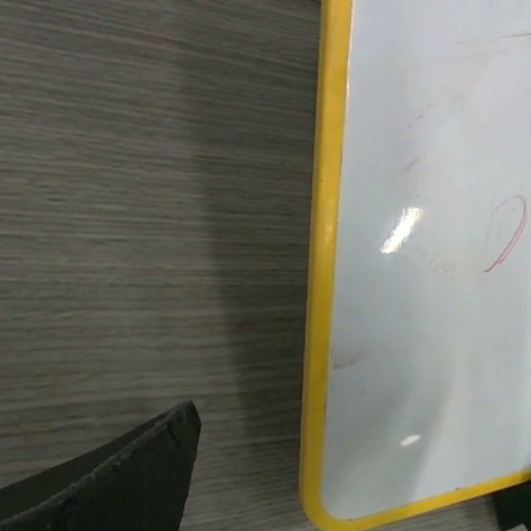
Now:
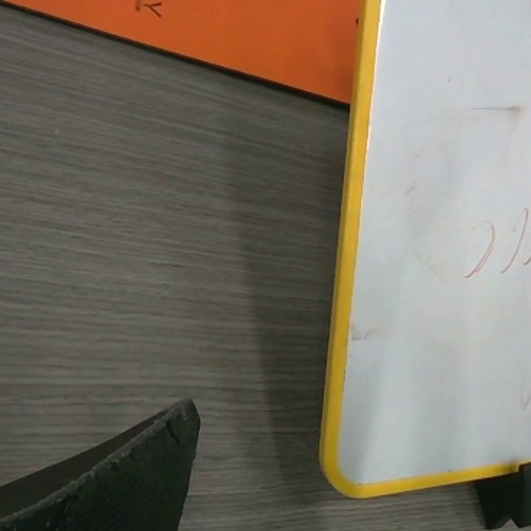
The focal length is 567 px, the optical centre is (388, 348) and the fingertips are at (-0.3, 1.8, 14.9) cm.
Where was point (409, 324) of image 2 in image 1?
[409, 337]
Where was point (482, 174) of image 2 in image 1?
[514, 132]
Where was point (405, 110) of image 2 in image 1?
[403, 50]
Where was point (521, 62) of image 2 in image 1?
out of view
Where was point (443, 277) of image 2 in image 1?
[456, 274]
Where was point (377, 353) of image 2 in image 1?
[367, 377]
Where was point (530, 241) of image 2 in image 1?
out of view
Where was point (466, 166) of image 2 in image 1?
[492, 123]
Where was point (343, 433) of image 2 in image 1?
[326, 472]
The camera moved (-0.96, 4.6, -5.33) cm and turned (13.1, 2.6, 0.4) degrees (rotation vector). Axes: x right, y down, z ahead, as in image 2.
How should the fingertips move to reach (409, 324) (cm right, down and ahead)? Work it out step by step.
Match in image 1: (409, 337)
Lens distortion: small
Corrected for the turn = (409, 337) rotated by (-13.1, -2.6, -0.4) degrees = (384, 468)
Shift in y = 468 - 324 = 144 px
Pixels from centre = 468 - 348 = 120 px
Depth = (focal length * move down - pixels from centre * move ahead) / shift = (567 * 4.6 - 120 * (-5.33)) / 144 = (2608.2 - (-639.6)) / 144 = 3247.8 / 144 = 22.6 cm
Right of the camera = (x - centre x) * depth / focal length = (409 - 388) * 22.6 / 567 = 0.8 cm
Down from the camera = (y - centre y) * depth / focal length = (324 - 348) * 22.6 / 567 = -1.0 cm
Offset = (right, down, depth) - fingertips = (0.8, -1.0, 22.6) - (-0.3, 1.8, 14.9) = (1.1, -2.8, 7.7) cm
Would closing now pinch that exact spot? no
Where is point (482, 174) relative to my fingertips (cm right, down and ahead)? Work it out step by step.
Match in image 1: (514, 132)
Lens distortion: small
Corrected for the turn = (514, 132) rotated by (-13.1, -2.6, -0.4) degrees = (480, 271)
Shift in y = 271 - 174 = 97 px
Pixels from centre = 271 - 348 = -77 px
Depth = (focal length * move down - pixels from centre * move ahead) / shift = (567 * 4.6 - (-77) * (-5.33)) / 97 = (2608.2 - 410.41) / 97 = 2197.79 / 97 = 22.7 cm
Right of the camera = (x - centre x) * depth / focal length = (482 - 388) * 22.7 / 567 = 3.8 cm
Down from the camera = (y - centre y) * depth / focal length = (174 - 348) * 22.7 / 567 = -7.0 cm
Offset = (right, down, depth) - fingertips = (3.8, -7.0, 22.7) - (-0.3, 1.8, 14.9) = (4.1, -8.8, 7.8) cm
Would closing now pinch that exact spot? no
